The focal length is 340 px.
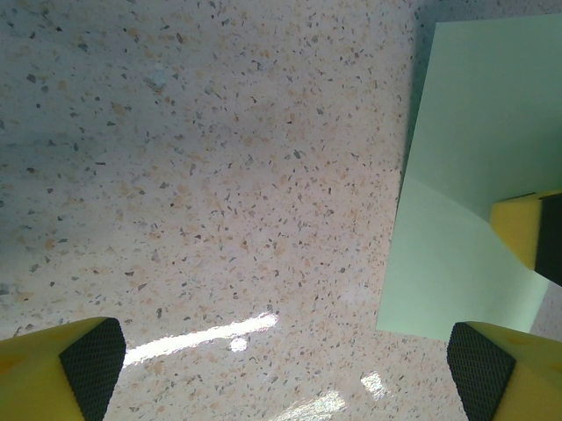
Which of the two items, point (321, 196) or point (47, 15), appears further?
point (321, 196)

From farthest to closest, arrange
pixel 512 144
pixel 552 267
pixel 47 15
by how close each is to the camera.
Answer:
pixel 512 144 > pixel 552 267 > pixel 47 15

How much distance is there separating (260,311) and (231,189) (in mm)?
64

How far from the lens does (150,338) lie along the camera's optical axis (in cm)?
14.3

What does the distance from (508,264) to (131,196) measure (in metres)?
0.20

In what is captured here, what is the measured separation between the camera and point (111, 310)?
0.13 m

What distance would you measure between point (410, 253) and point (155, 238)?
0.512 ft

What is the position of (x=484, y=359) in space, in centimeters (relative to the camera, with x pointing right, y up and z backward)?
(4.6, -3.4, -7.7)

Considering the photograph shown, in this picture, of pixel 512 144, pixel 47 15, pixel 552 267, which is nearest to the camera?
pixel 47 15

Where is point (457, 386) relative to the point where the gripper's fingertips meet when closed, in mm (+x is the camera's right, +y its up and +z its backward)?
(45, -12, 5)

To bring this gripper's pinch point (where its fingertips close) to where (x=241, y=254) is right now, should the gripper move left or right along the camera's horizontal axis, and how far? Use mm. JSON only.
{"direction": "left", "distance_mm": 20}

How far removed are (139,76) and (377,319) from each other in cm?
19.4

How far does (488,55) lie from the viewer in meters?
0.19

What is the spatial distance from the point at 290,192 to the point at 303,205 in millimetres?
11

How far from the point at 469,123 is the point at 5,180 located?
222mm

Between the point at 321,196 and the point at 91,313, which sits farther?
the point at 321,196

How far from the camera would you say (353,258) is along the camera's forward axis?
0.20 metres

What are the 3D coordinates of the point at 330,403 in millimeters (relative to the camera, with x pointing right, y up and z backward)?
(31, -120, -209)

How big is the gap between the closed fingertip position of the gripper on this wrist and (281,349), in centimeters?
9.8

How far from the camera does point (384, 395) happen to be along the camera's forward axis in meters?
0.24

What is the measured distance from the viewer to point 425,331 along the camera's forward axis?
22.3 centimetres

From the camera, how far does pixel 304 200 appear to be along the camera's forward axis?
0.18 meters

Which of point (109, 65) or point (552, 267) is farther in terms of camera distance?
point (552, 267)

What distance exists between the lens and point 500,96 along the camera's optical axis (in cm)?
18.9

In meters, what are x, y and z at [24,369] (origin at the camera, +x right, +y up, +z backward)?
(-0.048, -0.030, -0.063)

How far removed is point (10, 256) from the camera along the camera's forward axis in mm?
114

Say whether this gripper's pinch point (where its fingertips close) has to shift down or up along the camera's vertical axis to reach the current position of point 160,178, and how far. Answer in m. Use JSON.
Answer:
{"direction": "up", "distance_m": 0.047}
